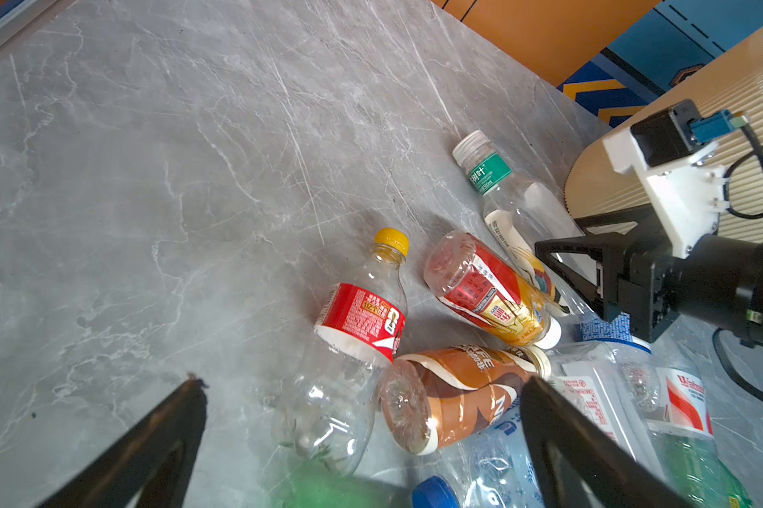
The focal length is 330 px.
| the red-labelled bottle at pixel (360, 318) ahead of fingertips along the gripper's axis | 104 mm |
